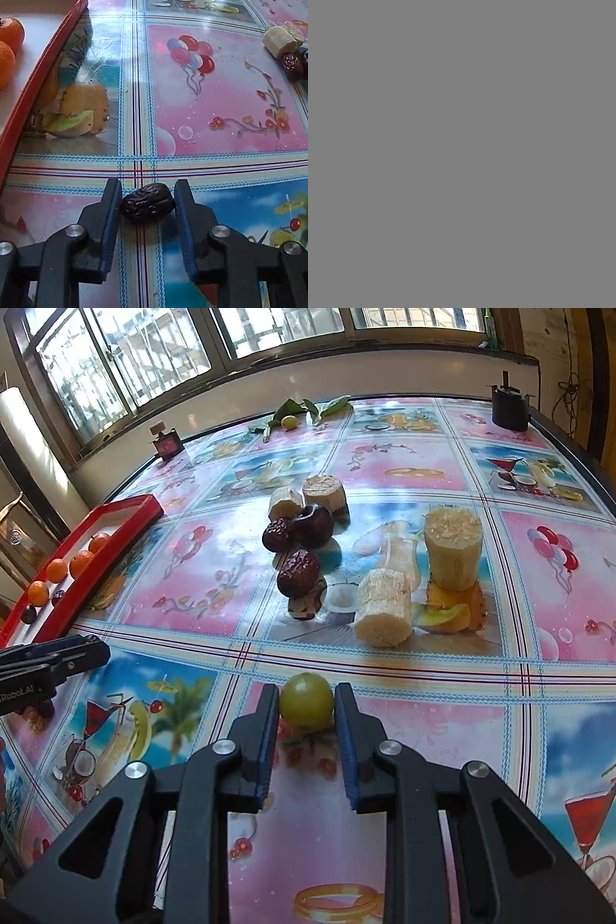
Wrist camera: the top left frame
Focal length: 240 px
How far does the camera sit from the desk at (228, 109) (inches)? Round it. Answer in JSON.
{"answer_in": 6}

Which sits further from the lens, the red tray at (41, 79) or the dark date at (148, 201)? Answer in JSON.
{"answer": "red tray"}

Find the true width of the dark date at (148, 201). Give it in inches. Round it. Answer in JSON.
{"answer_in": 1}

